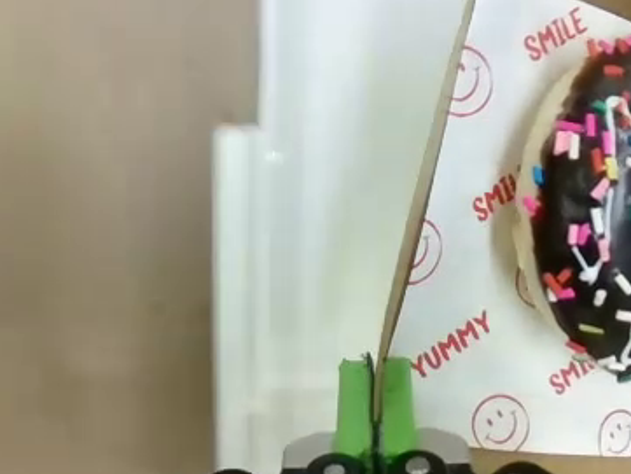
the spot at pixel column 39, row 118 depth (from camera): 22.7cm
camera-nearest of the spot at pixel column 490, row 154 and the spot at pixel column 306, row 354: The spot at pixel column 490, row 154
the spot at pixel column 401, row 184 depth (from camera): 24.6cm
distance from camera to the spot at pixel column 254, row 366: 23.9cm
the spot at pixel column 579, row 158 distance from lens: 12.1cm
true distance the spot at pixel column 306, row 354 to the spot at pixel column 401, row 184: 7.8cm
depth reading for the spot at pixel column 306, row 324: 25.0cm
